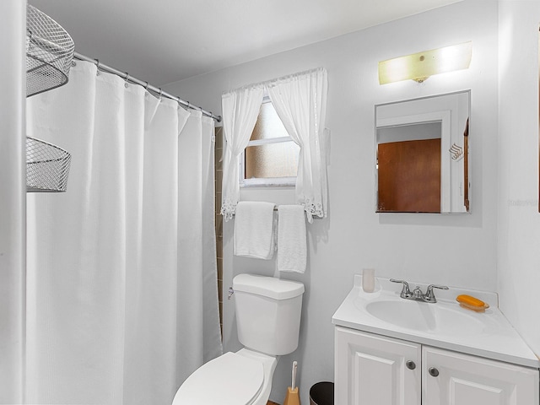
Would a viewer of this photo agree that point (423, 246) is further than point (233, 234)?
No

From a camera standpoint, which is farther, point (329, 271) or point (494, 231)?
point (329, 271)

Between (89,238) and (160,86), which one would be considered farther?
(160,86)

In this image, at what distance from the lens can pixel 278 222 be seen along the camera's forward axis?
1949mm

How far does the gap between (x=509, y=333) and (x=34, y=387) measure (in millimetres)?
1888

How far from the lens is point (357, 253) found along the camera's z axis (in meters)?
1.75

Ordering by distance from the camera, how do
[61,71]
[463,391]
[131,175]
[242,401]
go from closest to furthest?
[61,71] → [463,391] → [242,401] → [131,175]

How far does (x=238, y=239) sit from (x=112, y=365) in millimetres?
973

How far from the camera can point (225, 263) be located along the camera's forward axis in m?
2.22

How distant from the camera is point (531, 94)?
1.05m

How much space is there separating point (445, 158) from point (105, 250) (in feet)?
5.70

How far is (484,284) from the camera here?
57.6 inches

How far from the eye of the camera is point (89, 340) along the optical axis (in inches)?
52.6

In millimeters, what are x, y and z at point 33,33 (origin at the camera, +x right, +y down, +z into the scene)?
(-672, -481, 846)

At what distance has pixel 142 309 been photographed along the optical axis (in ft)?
5.40

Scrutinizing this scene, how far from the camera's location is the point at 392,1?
1.52 metres

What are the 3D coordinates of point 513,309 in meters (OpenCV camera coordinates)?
(1.00, 0.44, 1.22)

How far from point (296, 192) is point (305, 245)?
337 millimetres

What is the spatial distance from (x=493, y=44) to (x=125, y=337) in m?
2.36

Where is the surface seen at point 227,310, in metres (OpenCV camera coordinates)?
(-0.32, 0.80, 2.22)

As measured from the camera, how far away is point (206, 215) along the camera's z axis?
214 centimetres

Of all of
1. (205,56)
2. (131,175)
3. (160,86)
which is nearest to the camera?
(131,175)

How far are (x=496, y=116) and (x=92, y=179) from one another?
6.35 feet
